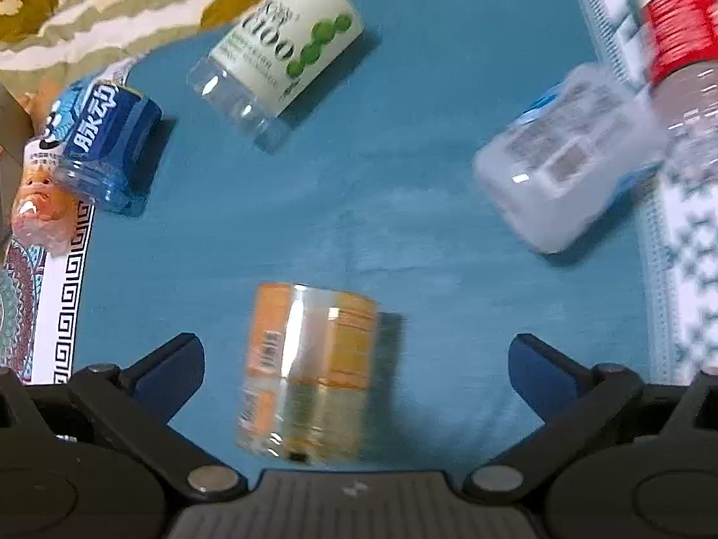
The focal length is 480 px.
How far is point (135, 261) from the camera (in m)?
0.334
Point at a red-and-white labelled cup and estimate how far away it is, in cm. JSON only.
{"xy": [693, 39], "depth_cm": 17.8}
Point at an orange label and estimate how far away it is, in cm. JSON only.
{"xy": [311, 377], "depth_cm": 19.9}
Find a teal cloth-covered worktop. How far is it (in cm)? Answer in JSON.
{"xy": [411, 227], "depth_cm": 26.5}
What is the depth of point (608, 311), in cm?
21.3
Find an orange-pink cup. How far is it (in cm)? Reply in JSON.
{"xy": [39, 208], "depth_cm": 32.6}
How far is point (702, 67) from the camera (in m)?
0.175
